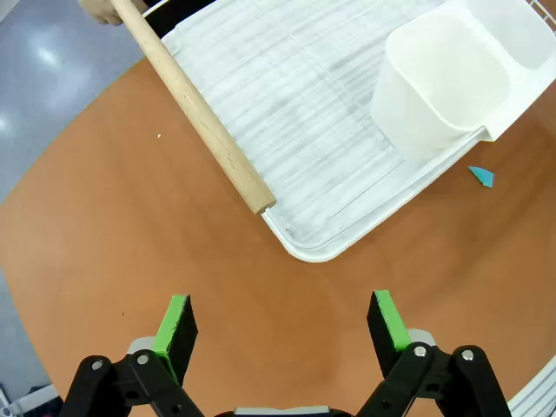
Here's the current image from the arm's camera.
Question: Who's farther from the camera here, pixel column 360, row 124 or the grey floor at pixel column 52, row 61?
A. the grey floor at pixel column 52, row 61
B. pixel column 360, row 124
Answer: A

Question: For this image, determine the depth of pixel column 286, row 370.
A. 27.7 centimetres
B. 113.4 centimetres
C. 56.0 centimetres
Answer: A

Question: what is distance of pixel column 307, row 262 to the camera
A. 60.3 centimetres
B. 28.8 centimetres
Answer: B

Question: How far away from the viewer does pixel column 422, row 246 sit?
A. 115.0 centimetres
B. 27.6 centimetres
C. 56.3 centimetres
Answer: B

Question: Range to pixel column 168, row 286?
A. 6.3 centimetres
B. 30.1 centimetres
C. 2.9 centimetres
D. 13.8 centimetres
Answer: B

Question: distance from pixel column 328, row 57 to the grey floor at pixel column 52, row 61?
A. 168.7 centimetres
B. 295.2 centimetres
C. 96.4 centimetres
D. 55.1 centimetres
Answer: A

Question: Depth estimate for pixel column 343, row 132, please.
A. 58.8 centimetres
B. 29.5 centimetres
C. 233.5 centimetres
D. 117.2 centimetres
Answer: B

